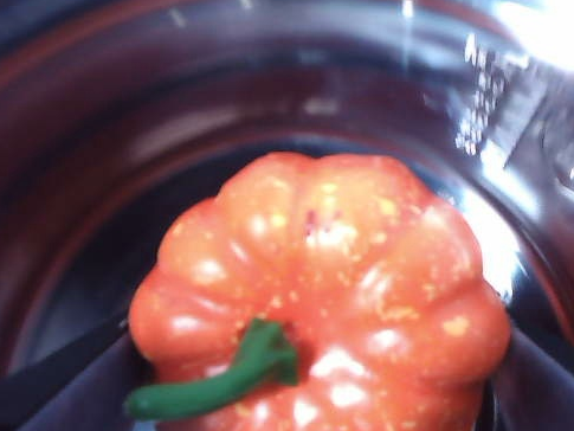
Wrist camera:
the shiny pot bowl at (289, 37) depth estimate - 0.16 m
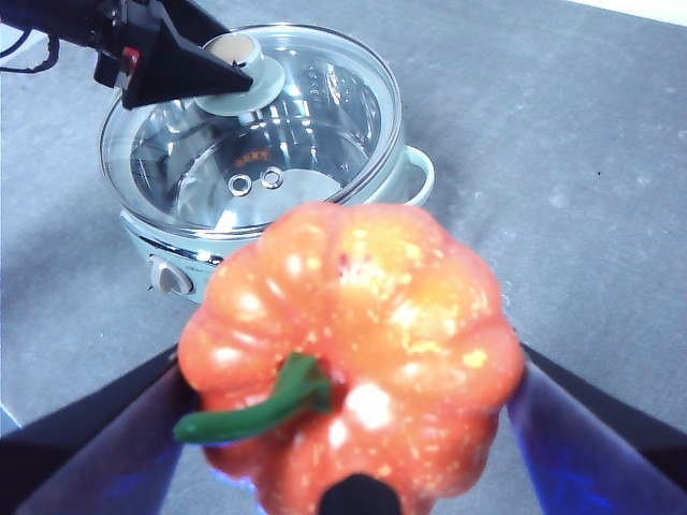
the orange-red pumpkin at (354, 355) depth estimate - 0.10 m
